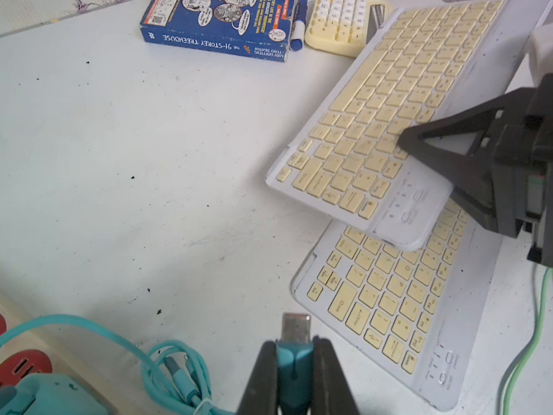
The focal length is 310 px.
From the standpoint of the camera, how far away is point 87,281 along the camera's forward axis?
275 millimetres

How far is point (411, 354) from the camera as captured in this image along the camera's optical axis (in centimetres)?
25.0

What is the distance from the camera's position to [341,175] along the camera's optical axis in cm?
24.0

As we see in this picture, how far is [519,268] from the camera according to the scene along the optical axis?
0.285m

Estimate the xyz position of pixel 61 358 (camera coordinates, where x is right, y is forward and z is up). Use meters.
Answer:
(-0.142, 0.225, -0.093)

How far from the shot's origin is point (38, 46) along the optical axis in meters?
0.410

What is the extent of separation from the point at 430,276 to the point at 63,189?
0.358 m

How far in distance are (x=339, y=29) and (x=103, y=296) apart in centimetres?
40.9

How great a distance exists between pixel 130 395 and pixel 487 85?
0.336 m

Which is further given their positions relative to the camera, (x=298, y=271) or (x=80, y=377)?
(x=298, y=271)

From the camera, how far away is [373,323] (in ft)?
0.850

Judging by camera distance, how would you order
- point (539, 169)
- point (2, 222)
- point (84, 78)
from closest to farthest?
point (539, 169), point (2, 222), point (84, 78)

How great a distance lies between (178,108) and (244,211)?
0.511ft

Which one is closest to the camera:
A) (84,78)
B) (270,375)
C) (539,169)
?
(270,375)

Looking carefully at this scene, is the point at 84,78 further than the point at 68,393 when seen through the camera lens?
Yes

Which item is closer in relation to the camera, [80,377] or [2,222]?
[80,377]

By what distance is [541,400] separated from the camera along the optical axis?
0.238 m

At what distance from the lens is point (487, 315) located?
10.47 inches

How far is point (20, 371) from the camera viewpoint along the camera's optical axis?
0.719 feet

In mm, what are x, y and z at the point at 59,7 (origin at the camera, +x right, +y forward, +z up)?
(-326, 468, 286)

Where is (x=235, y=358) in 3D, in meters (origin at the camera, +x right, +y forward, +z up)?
(-0.030, 0.250, -0.108)

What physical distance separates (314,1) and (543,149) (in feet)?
1.487

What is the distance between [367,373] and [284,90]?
30.3 centimetres
